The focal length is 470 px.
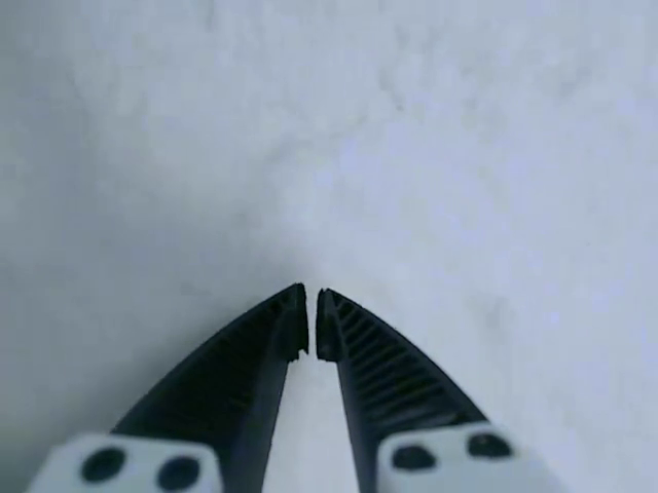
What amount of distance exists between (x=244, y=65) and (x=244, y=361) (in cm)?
9.7

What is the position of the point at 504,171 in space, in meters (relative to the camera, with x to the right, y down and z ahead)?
(0.065, -0.025, 0.168)

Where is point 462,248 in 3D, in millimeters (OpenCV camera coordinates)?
(49, 3, 164)

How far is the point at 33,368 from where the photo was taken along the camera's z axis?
0.139 m

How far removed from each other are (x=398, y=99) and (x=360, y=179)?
0.102 feet

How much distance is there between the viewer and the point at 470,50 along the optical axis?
166mm

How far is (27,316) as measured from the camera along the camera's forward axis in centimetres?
13.9

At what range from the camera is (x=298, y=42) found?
0.156 metres

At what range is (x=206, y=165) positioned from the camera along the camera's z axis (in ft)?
0.488

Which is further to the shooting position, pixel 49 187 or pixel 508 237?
pixel 508 237

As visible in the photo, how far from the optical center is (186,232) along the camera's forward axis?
147 mm

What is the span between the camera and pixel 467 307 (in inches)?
6.45

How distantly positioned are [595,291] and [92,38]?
19.1 centimetres

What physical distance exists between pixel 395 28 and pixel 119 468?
0.152 meters

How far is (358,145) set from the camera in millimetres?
158

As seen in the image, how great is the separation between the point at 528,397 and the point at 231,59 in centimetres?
15.5

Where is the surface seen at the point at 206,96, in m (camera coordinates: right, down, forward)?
(-0.037, -0.046, 0.149)

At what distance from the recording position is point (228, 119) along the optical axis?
0.493ft

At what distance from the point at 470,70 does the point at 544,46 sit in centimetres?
3.2
